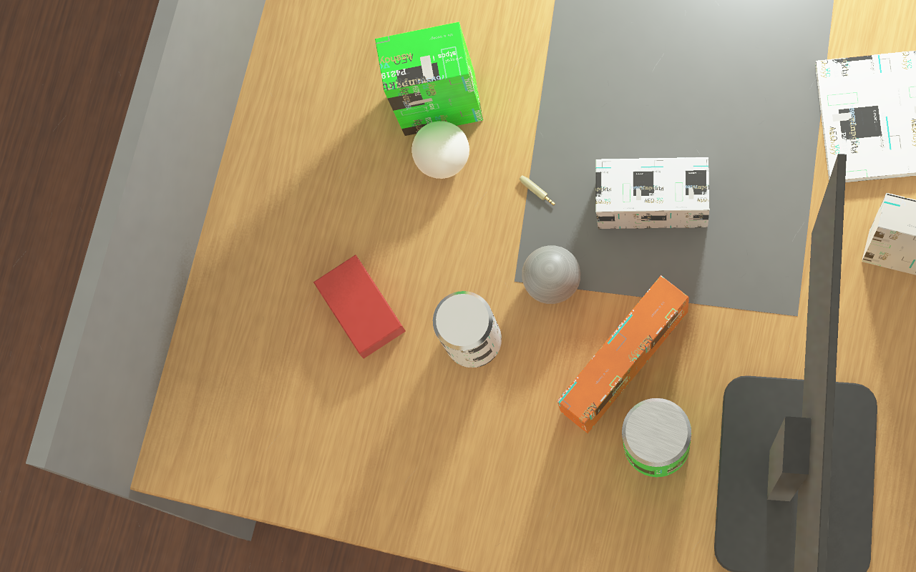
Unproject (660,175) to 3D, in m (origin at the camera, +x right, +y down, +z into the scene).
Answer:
(0.226, -0.123, 2.091)

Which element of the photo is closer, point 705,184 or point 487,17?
point 705,184

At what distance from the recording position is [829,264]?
5.682 ft

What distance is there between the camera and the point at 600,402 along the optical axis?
2040 millimetres

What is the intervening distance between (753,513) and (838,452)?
11.6 centimetres

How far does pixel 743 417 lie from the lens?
2097 millimetres

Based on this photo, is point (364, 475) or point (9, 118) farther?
point (9, 118)

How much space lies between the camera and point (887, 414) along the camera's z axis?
6.859 ft

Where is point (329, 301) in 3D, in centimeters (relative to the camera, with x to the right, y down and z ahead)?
(-14.7, 1.8, 215.1)

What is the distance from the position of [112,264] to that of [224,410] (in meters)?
0.299

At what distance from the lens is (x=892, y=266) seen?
211.1cm

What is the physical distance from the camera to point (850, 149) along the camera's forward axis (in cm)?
214.1

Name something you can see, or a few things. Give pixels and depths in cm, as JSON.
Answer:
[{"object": "box", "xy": [624, 354], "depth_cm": 204.8}, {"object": "can", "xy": [467, 329], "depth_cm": 203.6}]

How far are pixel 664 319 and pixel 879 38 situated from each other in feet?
1.440

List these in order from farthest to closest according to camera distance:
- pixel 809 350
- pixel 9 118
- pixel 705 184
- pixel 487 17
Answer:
pixel 9 118 → pixel 487 17 → pixel 705 184 → pixel 809 350

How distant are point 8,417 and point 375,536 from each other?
97.9 cm

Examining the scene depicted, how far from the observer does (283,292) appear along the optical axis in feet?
7.197

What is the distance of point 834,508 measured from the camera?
2.065 metres
